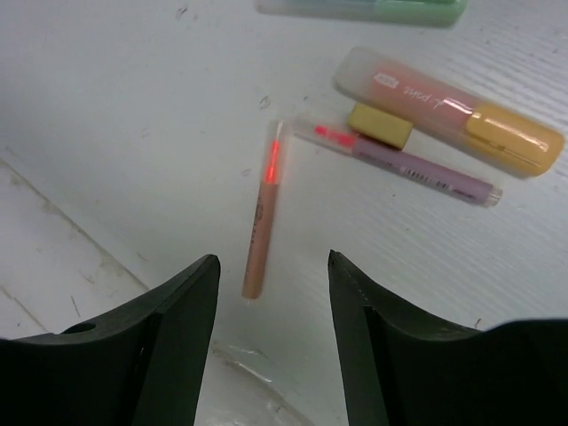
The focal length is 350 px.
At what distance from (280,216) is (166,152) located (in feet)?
0.31

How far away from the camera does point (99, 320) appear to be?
0.08 metres

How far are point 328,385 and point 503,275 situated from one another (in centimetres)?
12.2

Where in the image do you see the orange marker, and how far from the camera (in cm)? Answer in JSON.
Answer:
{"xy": [453, 110], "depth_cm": 17.6}

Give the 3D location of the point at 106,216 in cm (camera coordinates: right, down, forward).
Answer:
(-13.7, 0.1, 26.7)

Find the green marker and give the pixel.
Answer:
(373, 8)

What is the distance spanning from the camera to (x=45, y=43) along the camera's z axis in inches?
10.85

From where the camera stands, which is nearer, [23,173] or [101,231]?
[101,231]

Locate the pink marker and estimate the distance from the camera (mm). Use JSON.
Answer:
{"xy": [408, 160], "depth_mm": 189}

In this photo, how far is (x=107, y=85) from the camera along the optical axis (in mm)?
259

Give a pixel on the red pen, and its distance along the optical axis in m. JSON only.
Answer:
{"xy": [264, 214], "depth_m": 0.224}

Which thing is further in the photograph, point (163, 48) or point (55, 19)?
point (55, 19)

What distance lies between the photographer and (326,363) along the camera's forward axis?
220 millimetres

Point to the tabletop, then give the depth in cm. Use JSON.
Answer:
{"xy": [134, 116], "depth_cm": 25.3}

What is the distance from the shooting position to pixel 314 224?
0.712 feet

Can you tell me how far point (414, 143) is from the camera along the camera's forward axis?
0.20m

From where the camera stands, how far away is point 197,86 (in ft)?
0.77

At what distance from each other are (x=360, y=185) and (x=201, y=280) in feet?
0.40

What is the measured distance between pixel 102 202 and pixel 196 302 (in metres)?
0.20

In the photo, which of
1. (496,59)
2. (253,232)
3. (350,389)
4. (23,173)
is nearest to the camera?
(350,389)

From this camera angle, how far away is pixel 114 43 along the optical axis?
0.836 feet

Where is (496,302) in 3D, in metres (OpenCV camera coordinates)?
(0.114, 0.047, 0.188)
